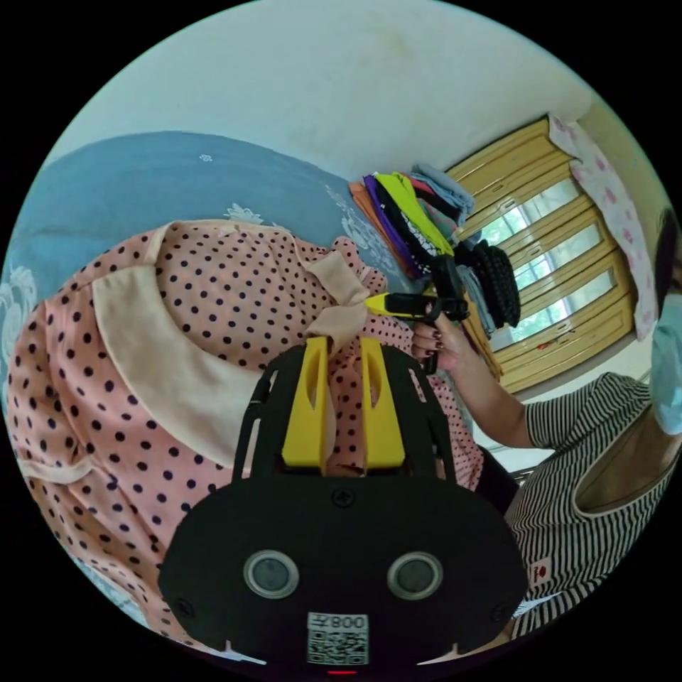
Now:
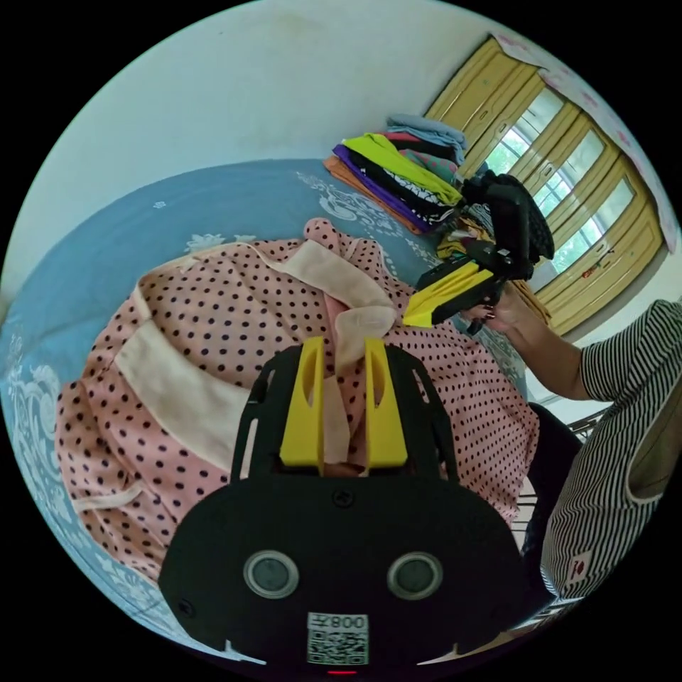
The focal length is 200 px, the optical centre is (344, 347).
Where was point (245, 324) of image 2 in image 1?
[273, 310]
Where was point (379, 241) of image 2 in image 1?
[385, 275]
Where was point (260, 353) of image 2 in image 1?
[284, 341]
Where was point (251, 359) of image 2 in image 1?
[274, 344]
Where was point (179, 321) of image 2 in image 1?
[209, 282]
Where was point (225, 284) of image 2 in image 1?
[260, 265]
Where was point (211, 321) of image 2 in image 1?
[242, 295]
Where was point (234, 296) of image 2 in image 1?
[267, 280]
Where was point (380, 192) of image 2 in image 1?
[390, 231]
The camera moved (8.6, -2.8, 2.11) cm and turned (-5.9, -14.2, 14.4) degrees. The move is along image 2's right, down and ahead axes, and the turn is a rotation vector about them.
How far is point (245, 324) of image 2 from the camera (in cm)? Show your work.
Same point in image 1: (273, 310)
Lens distortion: too large to triangulate
Depth by eye ≈ 23.9 cm
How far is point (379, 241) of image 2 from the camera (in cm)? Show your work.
Same point in image 1: (385, 275)
Lens distortion: too large to triangulate
Depth by eye ≈ 48.0 cm
